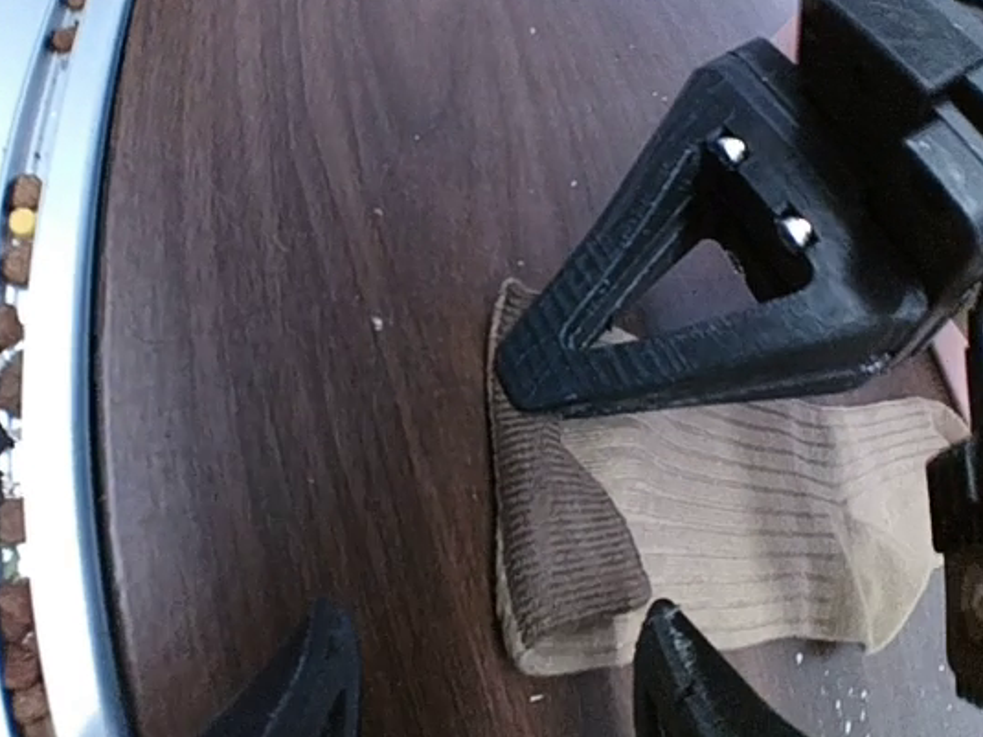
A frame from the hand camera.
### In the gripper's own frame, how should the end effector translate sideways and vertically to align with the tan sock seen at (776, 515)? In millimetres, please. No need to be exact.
85 mm right, 39 mm down.

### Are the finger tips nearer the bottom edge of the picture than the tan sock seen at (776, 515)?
Yes.

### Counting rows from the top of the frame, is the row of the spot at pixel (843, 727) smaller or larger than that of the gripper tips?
Larger.

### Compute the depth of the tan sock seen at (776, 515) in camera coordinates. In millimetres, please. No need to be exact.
Roughly 166 mm.

